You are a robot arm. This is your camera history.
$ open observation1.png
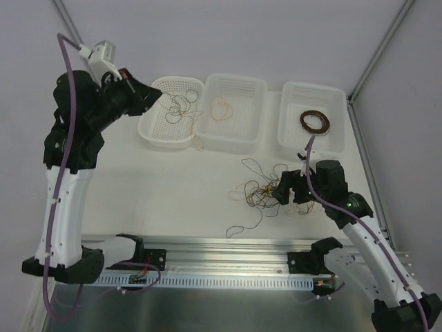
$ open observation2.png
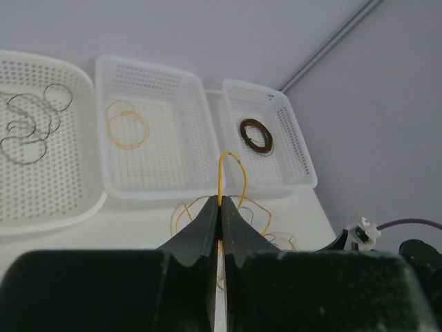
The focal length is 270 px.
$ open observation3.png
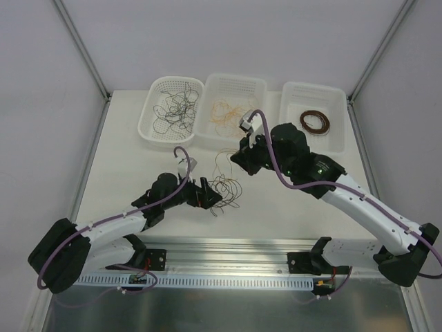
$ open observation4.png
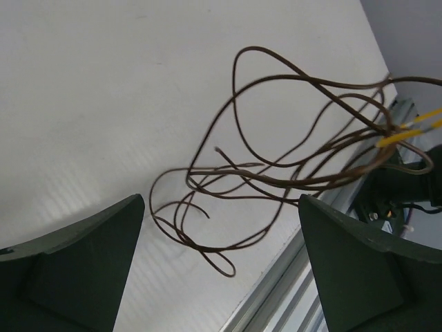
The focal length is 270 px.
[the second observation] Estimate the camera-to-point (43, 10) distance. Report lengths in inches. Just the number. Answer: 18.7
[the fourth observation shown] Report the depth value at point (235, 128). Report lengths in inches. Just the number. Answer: 11.1
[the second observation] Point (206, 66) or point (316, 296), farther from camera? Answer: point (206, 66)
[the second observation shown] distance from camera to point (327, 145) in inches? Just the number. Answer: 37.2
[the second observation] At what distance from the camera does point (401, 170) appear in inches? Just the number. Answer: 30.4
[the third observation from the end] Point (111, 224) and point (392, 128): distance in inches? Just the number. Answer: 31.1
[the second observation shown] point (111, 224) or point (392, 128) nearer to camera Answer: point (111, 224)
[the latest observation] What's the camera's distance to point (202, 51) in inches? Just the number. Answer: 10.8
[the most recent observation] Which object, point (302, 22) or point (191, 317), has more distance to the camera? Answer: point (302, 22)
